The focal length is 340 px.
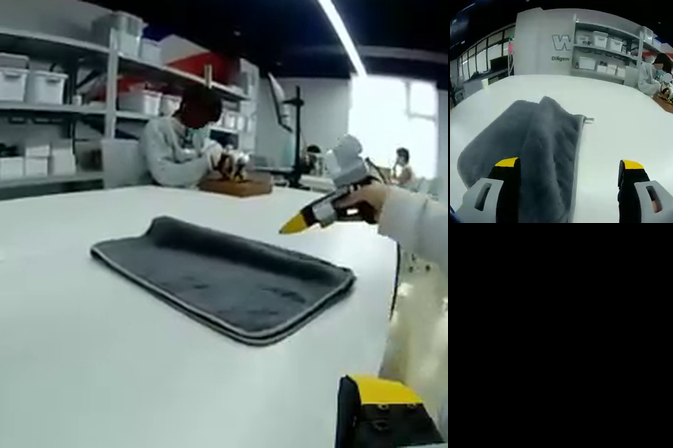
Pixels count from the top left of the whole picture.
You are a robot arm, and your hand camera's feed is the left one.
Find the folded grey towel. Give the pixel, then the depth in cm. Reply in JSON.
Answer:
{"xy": [231, 277], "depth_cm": 51.1}

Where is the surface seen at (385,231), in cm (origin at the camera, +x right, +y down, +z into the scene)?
(27.1, 0.9, 50.8)

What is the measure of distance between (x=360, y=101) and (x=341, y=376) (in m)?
6.515

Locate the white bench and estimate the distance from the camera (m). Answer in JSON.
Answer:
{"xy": [43, 376], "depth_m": 0.238}

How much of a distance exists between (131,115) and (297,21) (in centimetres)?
296.2

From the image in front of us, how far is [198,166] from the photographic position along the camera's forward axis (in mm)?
1613

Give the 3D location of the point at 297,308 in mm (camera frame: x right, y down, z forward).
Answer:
(100, 108, 423)

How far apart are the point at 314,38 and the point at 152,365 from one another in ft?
18.023

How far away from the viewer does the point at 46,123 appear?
2.732 metres

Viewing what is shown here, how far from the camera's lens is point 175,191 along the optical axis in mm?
1548

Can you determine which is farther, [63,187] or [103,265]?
[63,187]

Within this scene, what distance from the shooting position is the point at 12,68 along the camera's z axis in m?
1.727

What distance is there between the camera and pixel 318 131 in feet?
20.390

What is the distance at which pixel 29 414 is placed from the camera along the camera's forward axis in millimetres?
191

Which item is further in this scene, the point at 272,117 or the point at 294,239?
the point at 272,117

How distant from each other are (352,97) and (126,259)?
6437mm

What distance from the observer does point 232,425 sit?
8.89 inches

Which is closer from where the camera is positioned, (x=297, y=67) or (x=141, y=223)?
(x=141, y=223)

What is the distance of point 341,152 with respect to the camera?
51.5 cm
